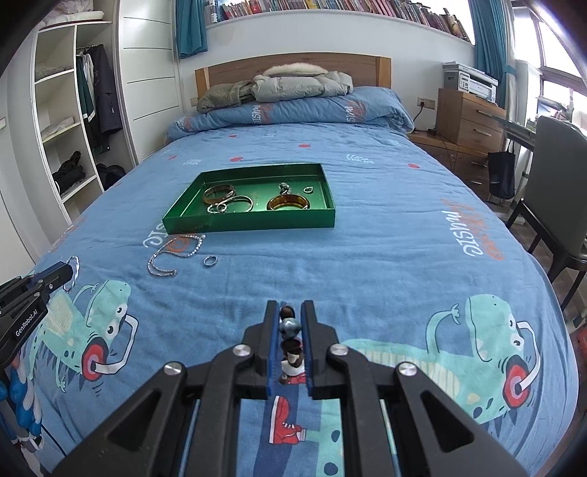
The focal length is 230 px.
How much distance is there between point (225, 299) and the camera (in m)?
0.26

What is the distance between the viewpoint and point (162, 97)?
132.2 cm

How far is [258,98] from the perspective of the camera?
3.666ft

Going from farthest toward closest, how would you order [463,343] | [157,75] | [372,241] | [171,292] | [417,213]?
[157,75] → [417,213] → [372,241] → [171,292] → [463,343]

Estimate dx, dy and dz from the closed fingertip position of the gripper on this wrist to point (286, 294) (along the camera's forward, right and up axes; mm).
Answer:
(134, -6, -20)

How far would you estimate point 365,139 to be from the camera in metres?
0.85

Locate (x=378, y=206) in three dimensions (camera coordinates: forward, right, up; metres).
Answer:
(0.411, 0.171, 0.080)

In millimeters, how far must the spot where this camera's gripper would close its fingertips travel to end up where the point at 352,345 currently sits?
120

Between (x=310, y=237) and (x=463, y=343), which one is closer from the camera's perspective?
(x=463, y=343)

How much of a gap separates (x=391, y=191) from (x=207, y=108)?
126.5cm

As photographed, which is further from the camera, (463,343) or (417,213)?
(417,213)

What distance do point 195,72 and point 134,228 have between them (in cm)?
178.2

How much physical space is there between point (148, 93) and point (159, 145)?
46.6 cm

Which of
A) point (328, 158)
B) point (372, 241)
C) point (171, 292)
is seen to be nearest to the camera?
point (171, 292)

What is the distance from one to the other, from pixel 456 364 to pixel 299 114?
4.321ft

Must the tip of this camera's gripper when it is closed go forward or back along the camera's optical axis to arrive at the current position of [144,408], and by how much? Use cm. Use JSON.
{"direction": "back", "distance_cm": 8.6}

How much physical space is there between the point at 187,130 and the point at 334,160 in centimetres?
110.4

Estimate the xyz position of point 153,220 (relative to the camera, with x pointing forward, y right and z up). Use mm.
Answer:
(420, -296, 56)

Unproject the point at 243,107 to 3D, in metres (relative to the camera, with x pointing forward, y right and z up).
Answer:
(1.159, -0.288, 0.845)

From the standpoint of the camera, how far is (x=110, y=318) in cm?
24.0

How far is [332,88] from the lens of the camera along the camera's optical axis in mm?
1069

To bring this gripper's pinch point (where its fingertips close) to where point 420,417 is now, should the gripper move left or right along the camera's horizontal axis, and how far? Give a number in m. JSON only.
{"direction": "right", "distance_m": 0.033}

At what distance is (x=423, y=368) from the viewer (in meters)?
0.18

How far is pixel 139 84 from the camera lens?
102.5 cm

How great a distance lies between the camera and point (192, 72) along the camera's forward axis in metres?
1.40

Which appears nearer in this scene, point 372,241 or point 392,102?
point 372,241

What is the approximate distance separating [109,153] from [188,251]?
1630 millimetres
